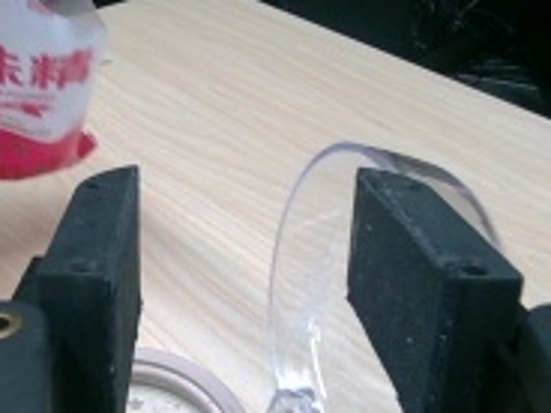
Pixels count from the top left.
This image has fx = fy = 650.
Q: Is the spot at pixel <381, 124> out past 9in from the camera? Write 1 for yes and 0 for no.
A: 1
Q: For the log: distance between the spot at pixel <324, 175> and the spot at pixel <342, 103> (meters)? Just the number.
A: 0.379
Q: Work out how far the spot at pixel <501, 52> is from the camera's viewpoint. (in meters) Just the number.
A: 1.993
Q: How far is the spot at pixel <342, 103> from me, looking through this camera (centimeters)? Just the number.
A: 53.8
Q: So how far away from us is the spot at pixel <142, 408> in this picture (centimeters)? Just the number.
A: 20.1
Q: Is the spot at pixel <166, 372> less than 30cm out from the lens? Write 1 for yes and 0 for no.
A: 1
